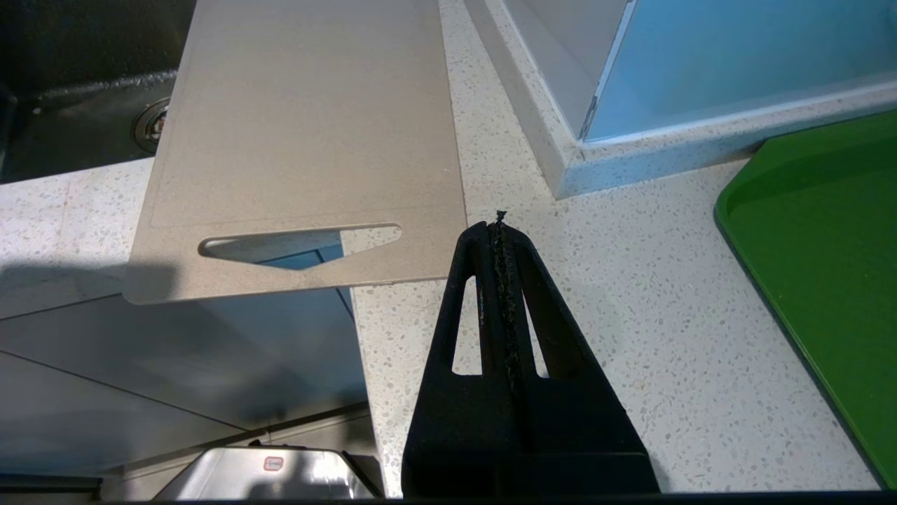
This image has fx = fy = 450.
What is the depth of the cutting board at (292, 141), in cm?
37.6
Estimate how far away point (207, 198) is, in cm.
35.1
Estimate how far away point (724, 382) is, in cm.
28.7
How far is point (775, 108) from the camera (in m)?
0.345
